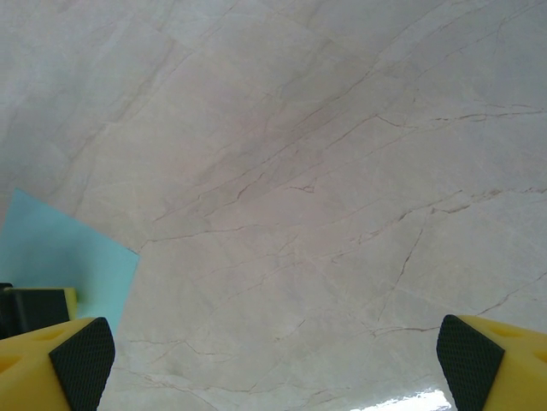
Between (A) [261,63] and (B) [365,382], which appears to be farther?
(A) [261,63]

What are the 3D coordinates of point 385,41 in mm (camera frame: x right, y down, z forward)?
(77, -109, 220)

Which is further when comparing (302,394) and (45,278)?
(45,278)

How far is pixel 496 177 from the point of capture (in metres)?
0.190

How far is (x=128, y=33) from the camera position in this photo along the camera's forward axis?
31.0 cm

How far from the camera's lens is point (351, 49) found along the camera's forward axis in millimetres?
228

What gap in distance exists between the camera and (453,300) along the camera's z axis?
19.3cm

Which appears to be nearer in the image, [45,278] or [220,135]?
[220,135]

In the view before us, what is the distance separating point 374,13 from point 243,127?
119 millimetres

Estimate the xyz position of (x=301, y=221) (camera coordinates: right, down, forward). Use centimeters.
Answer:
(2.2, 1.0, 23.3)

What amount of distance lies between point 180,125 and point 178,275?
0.123 m

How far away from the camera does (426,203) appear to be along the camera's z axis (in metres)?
0.203

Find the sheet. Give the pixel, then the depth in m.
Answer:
(60, 249), 0.324 m

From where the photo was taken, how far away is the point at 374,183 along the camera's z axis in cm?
21.5

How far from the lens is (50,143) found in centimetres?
34.1

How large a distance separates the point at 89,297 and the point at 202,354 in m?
0.128

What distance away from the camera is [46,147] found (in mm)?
343

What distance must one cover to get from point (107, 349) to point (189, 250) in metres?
0.176
